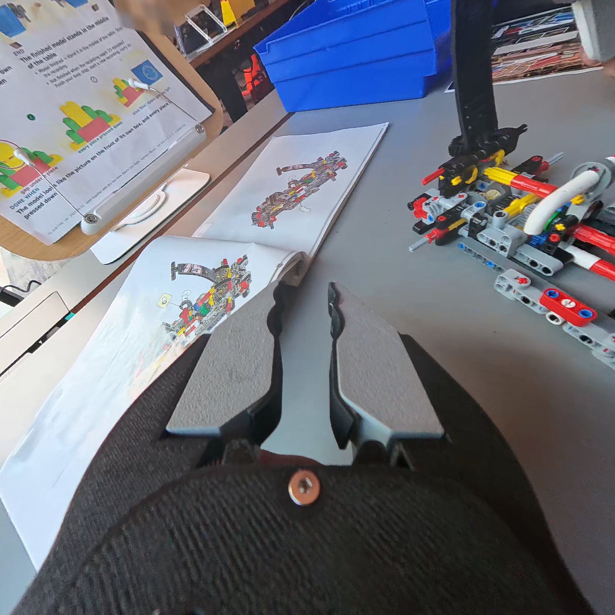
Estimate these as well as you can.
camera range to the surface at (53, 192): 11.5 inches
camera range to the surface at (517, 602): 1.5 inches
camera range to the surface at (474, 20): 5.4 inches
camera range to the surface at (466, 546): 1.7 inches
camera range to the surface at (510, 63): 12.7 inches
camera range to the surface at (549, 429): 4.9 inches
